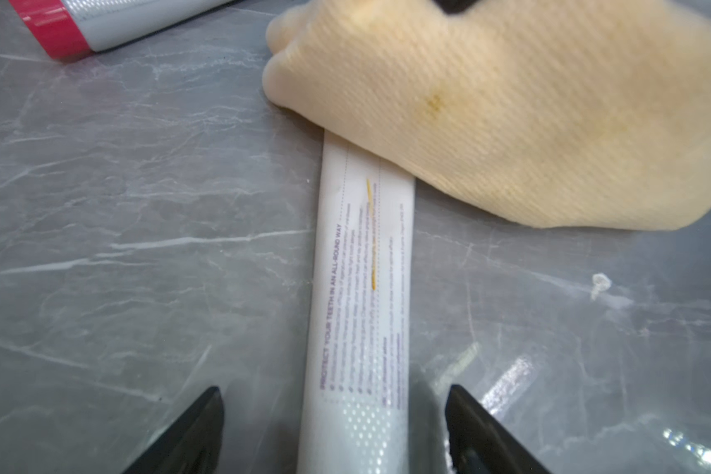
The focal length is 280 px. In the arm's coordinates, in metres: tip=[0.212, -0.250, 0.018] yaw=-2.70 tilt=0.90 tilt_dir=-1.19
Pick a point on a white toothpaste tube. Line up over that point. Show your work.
White toothpaste tube: pixel (355, 416)
Spot straight below the gripper: (337, 400)
Error right in the image ~ 0.005 m
Error up in the image ~ -0.003 m
Image right, in the arm's axes = (cos(yaw), sin(yaw)) = (cos(-2.70), sin(-2.70)) = (-0.904, -0.427)
Image up, in the arm's axes = (-sin(yaw), cos(yaw)) = (0.427, -0.904)
Move = error right * image right + error up * image up = 0.005 * (-0.904, -0.427) + (-0.003) * (0.427, -0.904) = (-0.006, 0.001) m
Goal = tip + move = (0.212, -0.250) + (-0.006, 0.001) = (0.206, -0.249) m
Distance to move = sqrt((-0.006)**2 + 0.001**2) = 0.006 m
Already lined up (within 0.02 m)? 0.006 < 0.02, so yes
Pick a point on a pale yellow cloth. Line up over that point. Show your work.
Pale yellow cloth: pixel (558, 111)
Spot straight below the gripper: (337, 400)
Error right in the image ~ 0.065 m
Error up in the image ~ 0.077 m
Image right, in the arm's axes = (cos(yaw), sin(yaw)) = (cos(-2.70), sin(-2.70)) = (-0.904, -0.427)
Image up, in the arm's axes = (-sin(yaw), cos(yaw)) = (0.427, -0.904)
Move = error right * image right + error up * image up = 0.065 * (-0.904, -0.427) + 0.077 * (0.427, -0.904) = (-0.026, -0.097) m
Goal = tip + move = (0.212, -0.250) + (-0.026, -0.097) = (0.186, -0.347) m
Distance to move = sqrt((-0.026)**2 + (-0.097)**2) = 0.100 m
Already lined up (within 0.02 m)? 0.100 >= 0.02, so no
